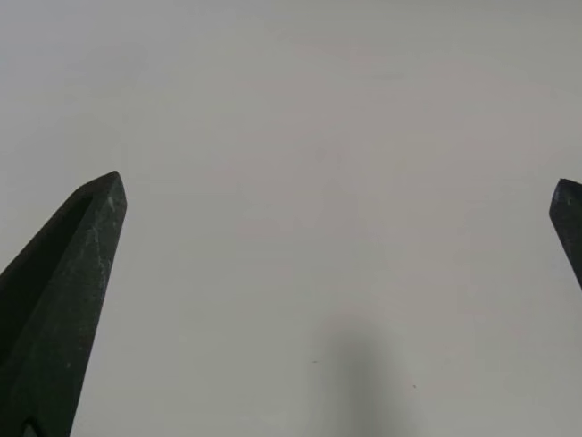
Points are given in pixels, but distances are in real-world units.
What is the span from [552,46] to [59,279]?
311 millimetres

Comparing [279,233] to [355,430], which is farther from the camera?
[279,233]

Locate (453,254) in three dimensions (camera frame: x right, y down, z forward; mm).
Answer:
(63, 14, 221)

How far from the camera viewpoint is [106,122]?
296mm

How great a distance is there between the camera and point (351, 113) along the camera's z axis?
287 mm

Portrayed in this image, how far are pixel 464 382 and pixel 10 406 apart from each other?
149 mm

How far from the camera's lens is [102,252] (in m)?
0.110

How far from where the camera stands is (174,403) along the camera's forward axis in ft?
0.613

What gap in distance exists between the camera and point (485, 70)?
1.008 ft

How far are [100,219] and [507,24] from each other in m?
0.306

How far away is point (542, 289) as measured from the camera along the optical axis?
0.207 meters

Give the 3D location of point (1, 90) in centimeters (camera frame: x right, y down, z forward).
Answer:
(-16.5, -7.3, 32.5)

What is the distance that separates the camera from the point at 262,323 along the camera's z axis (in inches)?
8.10

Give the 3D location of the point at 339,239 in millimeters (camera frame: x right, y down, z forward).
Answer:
(19, 8, 230)

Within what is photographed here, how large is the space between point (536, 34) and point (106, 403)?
0.973 feet

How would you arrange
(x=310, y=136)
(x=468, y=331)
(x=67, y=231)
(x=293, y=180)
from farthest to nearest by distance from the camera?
(x=310, y=136), (x=293, y=180), (x=468, y=331), (x=67, y=231)

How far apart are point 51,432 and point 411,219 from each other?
0.177 metres

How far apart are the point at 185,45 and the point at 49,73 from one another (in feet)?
0.265

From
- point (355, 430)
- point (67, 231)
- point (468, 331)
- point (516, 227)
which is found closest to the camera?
point (67, 231)

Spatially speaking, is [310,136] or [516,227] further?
[310,136]

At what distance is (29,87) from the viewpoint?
1.065 ft

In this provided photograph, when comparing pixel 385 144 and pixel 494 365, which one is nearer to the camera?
pixel 494 365

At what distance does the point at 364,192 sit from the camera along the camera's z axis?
24.8 cm
